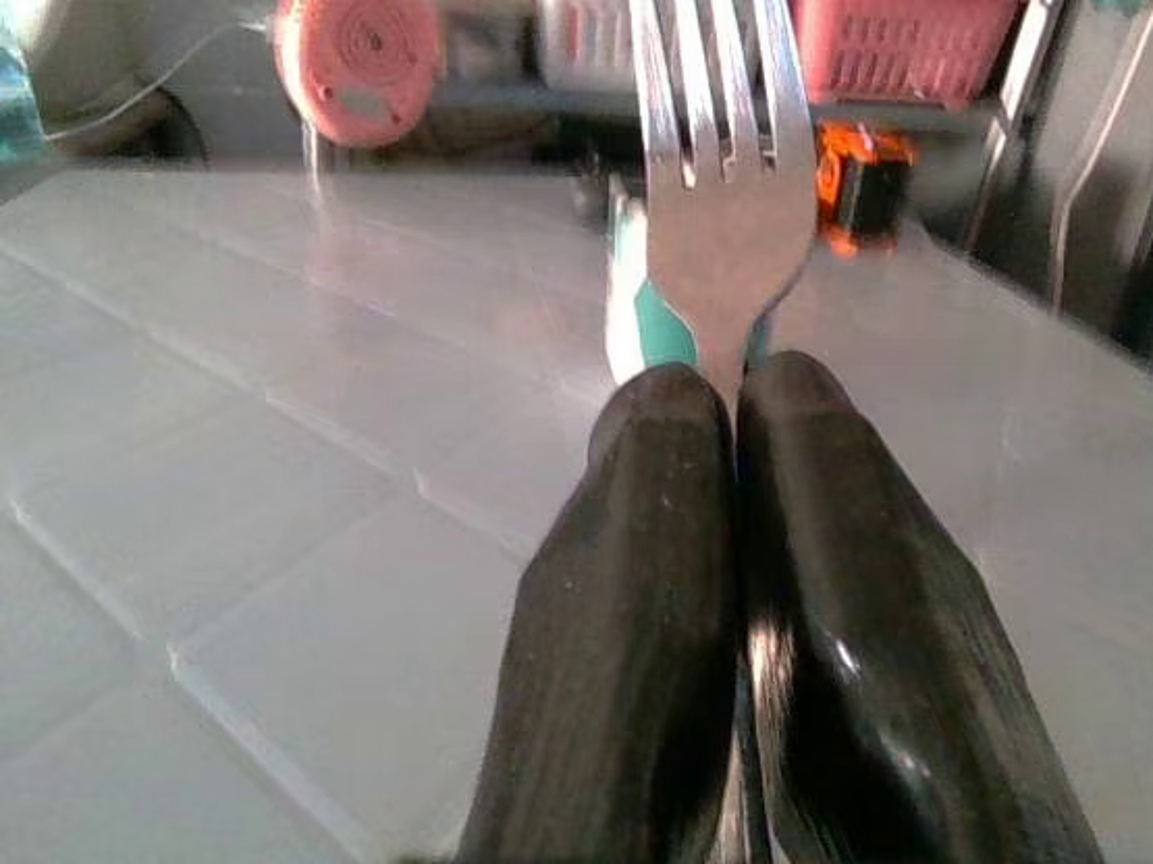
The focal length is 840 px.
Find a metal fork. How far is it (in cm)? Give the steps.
Position in the image: (732, 210)
Edges: (645, 150), (811, 137)
Size in pixels = √((811 − 645)² + (150 − 137)²) = 167 px
Physical size ≈ 2.3 cm
Depth = focal length × physical size / size in pixels = 840 × 2.3 / 167 = 11.6 cm
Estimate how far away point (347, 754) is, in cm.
22.4
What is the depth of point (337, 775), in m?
0.22
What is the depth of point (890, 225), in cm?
69.7
